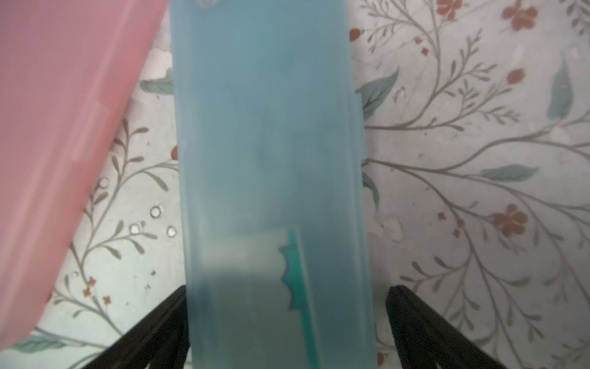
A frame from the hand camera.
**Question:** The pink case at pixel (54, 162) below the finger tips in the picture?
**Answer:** No.

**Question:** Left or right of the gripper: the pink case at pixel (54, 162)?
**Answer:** Left.

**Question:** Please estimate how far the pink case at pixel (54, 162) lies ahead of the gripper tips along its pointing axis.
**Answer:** ~0.7 inches.

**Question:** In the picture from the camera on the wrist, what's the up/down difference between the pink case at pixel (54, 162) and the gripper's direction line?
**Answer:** 2.2 inches up.

